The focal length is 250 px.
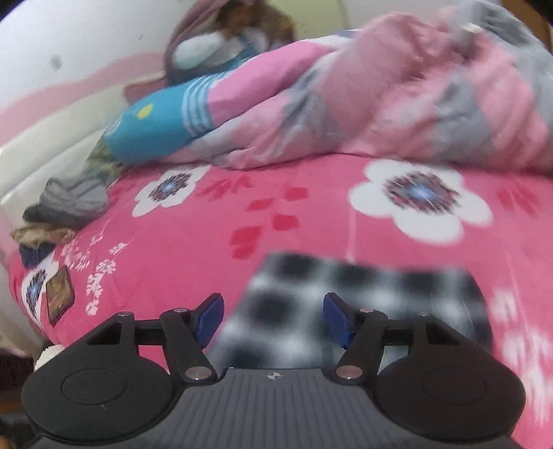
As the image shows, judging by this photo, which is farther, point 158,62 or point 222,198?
point 158,62

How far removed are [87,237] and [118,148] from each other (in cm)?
36.1

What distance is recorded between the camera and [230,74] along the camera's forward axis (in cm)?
60.2

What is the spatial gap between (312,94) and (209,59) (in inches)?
26.61

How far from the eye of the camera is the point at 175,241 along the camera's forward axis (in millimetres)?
422

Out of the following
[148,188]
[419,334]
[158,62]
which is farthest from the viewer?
[158,62]

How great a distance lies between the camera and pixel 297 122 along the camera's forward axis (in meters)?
0.509

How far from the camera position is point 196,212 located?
1.614 feet

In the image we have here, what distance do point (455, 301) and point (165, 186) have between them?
2.299ft

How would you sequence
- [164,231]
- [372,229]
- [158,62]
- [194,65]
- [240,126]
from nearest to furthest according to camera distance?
[372,229]
[164,231]
[240,126]
[194,65]
[158,62]

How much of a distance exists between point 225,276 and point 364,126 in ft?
1.411

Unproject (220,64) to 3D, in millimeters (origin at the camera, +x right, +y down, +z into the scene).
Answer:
(-222, -703, 878)

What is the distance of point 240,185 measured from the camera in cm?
54.6

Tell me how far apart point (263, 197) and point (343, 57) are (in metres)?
0.359

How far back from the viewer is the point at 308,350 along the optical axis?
19.1 centimetres

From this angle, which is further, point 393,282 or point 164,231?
point 164,231

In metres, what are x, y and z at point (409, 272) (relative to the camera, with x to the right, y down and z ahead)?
(0.129, 0.037, 0.218)

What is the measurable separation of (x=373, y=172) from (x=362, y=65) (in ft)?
0.804

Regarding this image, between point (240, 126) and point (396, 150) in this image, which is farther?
point (240, 126)

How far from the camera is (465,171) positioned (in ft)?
1.308

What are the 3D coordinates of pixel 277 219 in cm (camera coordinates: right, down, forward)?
(0.6, -2.3, 41.3)

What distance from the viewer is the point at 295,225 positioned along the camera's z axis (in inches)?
15.33

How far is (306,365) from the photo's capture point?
0.592 ft
